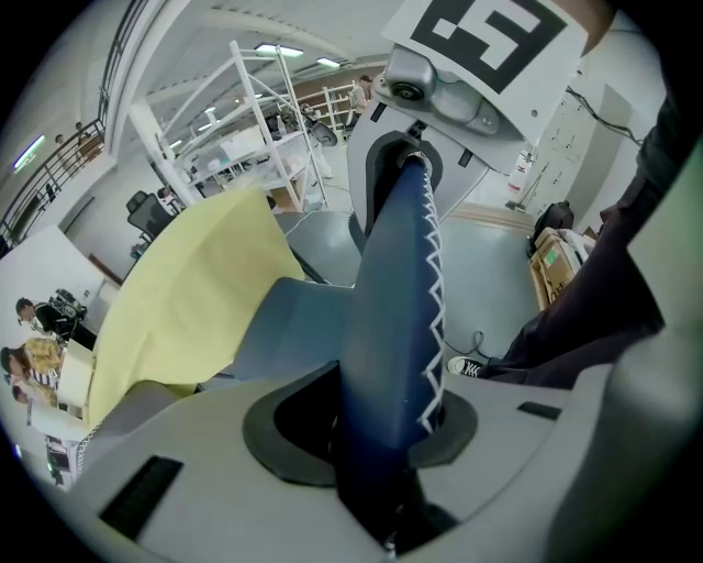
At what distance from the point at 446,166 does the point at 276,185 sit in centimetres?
185.4

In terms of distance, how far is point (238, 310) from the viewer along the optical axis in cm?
44.1

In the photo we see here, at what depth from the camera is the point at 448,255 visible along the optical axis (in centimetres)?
109.8

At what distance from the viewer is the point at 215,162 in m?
1.366

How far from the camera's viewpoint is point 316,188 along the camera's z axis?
88.85 inches

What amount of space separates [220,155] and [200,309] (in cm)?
215.9

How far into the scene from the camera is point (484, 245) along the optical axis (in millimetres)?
1074

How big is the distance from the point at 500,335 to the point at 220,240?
4.251 feet

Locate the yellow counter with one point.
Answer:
(186,296)

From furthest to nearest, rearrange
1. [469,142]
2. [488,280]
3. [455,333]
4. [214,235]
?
[488,280] > [455,333] > [214,235] > [469,142]

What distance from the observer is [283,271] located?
0.631 m

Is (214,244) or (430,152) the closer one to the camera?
(430,152)

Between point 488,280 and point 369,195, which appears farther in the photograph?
point 488,280

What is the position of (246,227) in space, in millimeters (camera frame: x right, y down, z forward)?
(-320, -151, 436)

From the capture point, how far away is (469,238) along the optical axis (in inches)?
45.35

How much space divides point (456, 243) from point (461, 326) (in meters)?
0.659

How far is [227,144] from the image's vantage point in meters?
1.067

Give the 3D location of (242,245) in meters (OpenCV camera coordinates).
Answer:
(-0.328, -0.094, 0.431)
